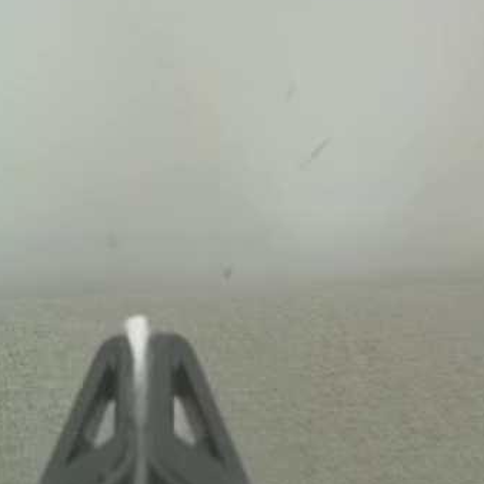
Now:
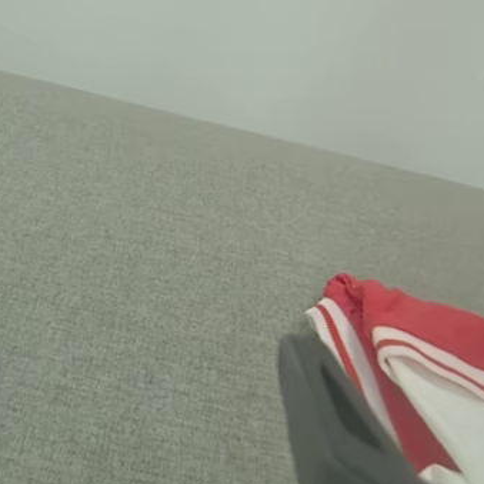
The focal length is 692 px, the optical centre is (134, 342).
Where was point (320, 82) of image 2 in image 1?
[14, 166]
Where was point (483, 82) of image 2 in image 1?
[241, 133]
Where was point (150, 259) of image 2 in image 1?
out of view
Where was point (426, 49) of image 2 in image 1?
[158, 101]
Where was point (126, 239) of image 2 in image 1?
out of view
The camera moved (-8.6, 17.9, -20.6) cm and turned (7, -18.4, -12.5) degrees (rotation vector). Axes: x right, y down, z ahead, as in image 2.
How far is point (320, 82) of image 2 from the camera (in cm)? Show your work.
Match in image 1: (14, 166)
Lens distortion: small
With the camera's turn undone = (14, 166) rotated by (-7, 18.4, 12.5) degrees = (268, 256)
Disparity in y = 256 - 82 = 174 px
Pixels from centre = 256 - 342 = -86 px
Depth = (focal length · move down - pixels from centre · move ahead) / disparity = (692 · 17.9 - (-86) · (-20.6)) / 174 = (12386.8 - 1771.6) / 174 = 10615.2 / 174 = 61.0 cm
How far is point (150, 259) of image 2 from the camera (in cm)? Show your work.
Match in image 1: out of view, so can't triangulate
Depth ≈ 28.3 cm
